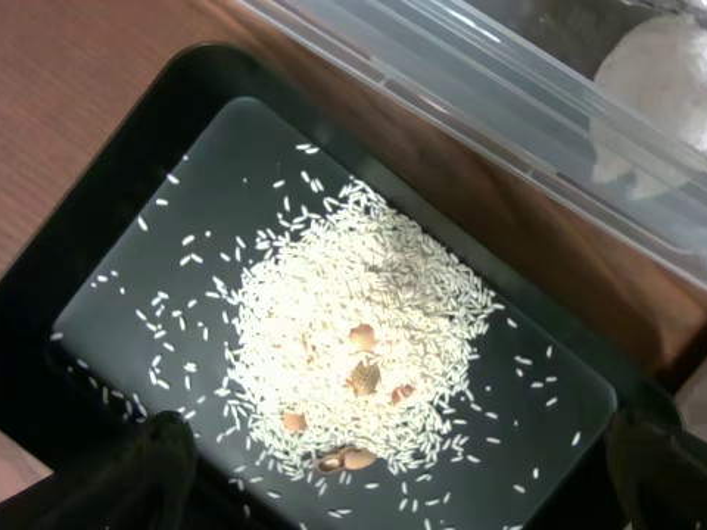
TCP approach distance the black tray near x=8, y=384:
3.9 inches
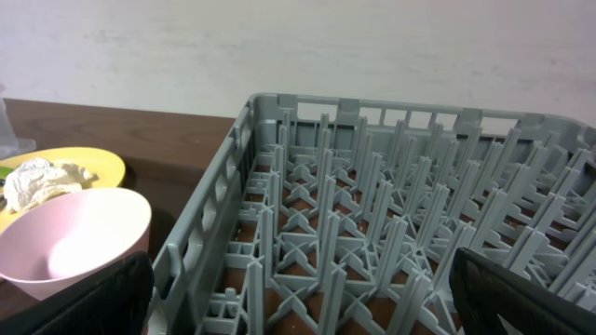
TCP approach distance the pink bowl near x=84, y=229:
6.9 inches
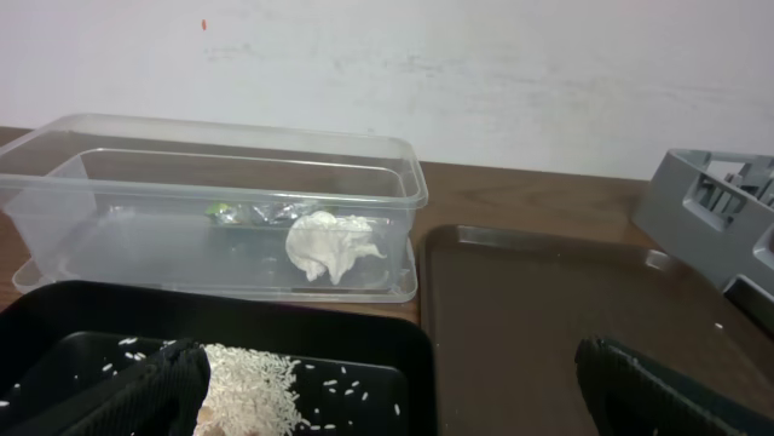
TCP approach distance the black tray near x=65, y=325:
5.7 inches
